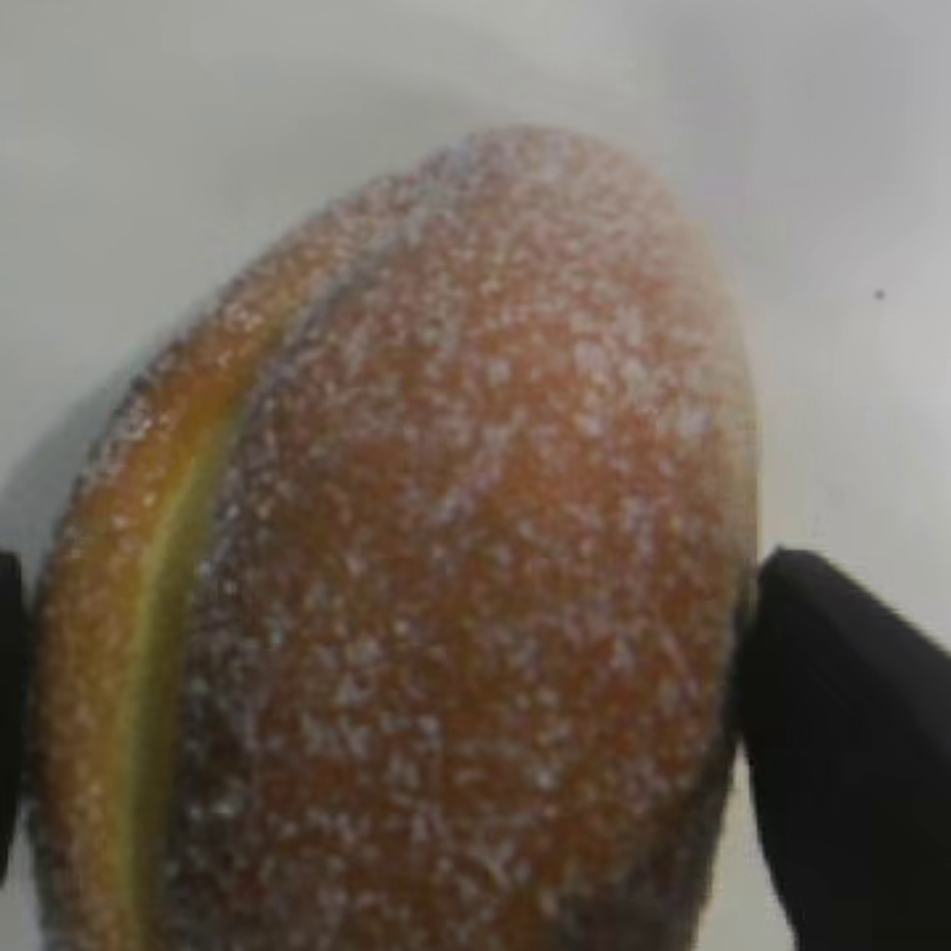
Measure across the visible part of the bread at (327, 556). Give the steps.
True span ≈ 5.9 cm
Edge pixels: (54, 556), (753, 556)
Span in the image = 753 - 54 = 699 px
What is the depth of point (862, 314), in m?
0.16
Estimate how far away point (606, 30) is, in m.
0.17
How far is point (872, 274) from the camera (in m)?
0.16
